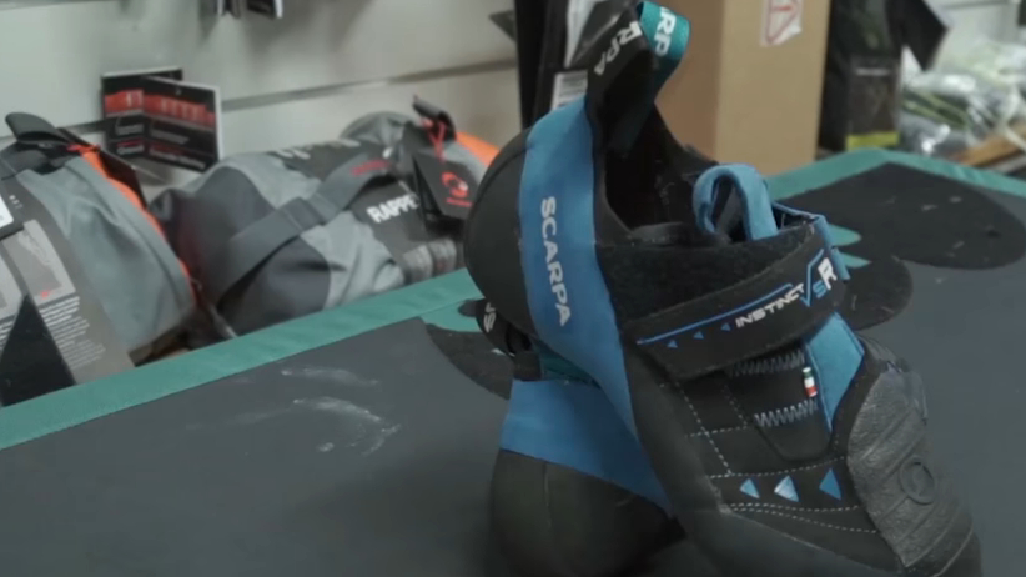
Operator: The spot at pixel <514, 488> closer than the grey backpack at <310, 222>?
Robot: yes
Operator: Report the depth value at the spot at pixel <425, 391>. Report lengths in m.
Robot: 1.28 meters
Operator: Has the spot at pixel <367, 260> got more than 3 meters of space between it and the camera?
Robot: no
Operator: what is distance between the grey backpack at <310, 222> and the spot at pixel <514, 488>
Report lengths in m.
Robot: 0.52 meters
